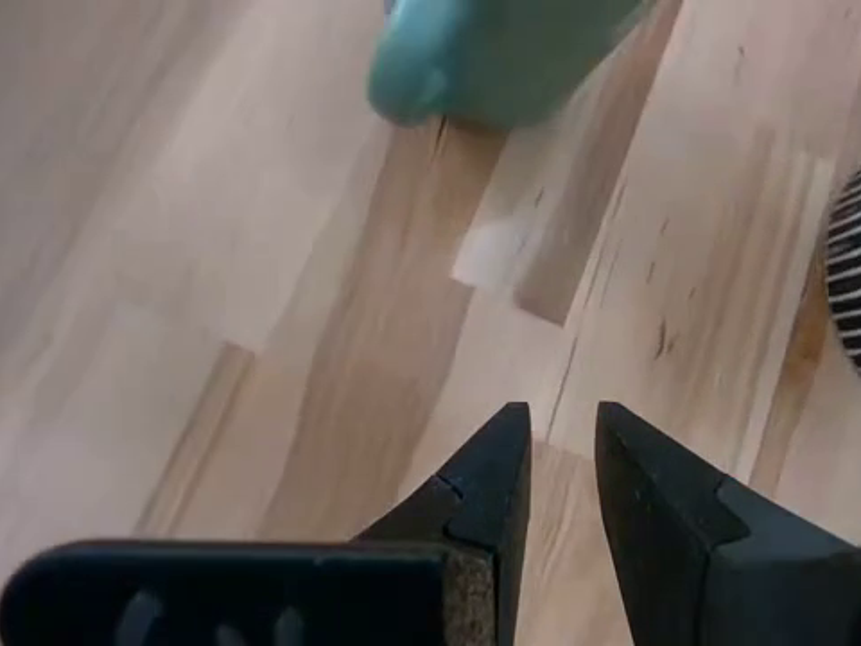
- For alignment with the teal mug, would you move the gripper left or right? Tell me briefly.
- left
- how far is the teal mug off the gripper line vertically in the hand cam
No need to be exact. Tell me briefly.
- Around 7 centimeters up, I think.
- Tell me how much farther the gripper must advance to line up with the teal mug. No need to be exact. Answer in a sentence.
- The teal mug is 7 centimeters ahead.
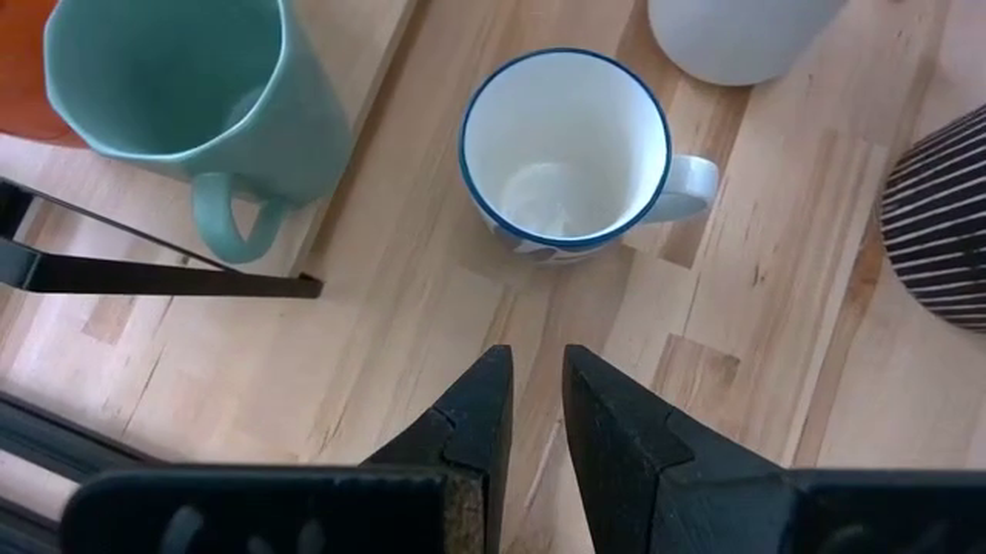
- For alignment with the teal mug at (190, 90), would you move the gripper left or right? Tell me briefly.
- left
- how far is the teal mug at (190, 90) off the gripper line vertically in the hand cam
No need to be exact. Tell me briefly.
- Around 6 centimeters up, I think.
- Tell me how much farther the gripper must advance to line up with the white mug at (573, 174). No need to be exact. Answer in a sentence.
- The white mug at (573, 174) is 21 centimeters ahead.
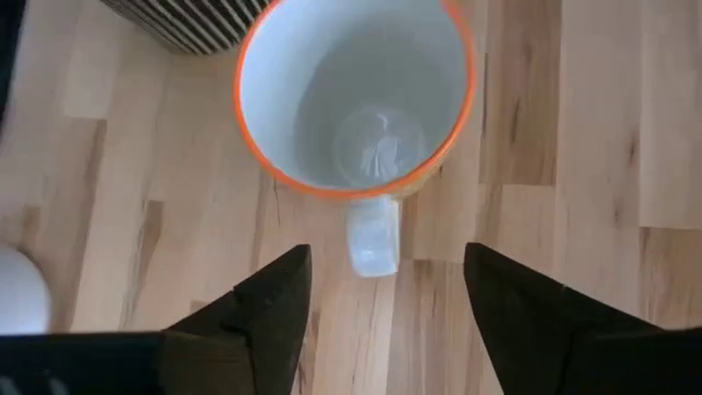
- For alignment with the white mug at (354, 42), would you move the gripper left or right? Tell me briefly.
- left
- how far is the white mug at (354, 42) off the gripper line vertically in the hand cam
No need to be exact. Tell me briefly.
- Around 7 centimeters up, I think.
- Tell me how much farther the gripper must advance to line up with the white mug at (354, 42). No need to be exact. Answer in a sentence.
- The white mug at (354, 42) is 8 centimeters ahead.
